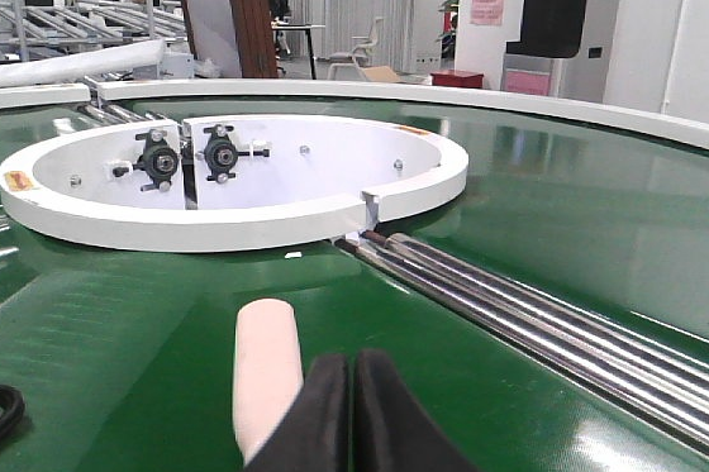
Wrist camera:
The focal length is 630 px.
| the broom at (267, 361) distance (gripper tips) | 25.2cm |
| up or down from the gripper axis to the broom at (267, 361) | down |
